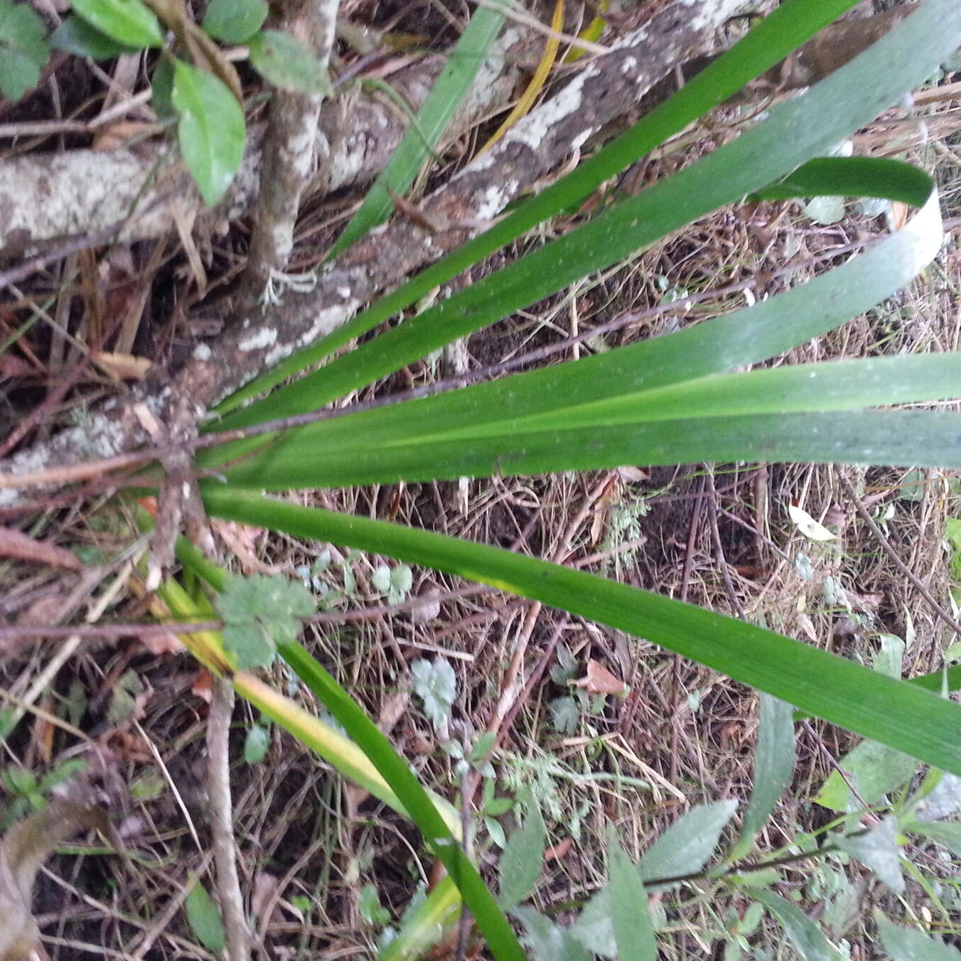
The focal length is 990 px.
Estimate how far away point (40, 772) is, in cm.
52.0
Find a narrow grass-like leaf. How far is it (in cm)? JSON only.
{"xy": [684, 342], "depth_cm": 43.1}
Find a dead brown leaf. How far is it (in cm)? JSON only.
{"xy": [3, 545], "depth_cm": 49.8}
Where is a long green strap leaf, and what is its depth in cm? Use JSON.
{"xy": [751, 443], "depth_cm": 41.6}
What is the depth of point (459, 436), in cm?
47.9
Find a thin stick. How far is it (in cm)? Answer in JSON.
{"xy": [229, 855], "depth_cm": 53.4}
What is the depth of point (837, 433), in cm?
40.1
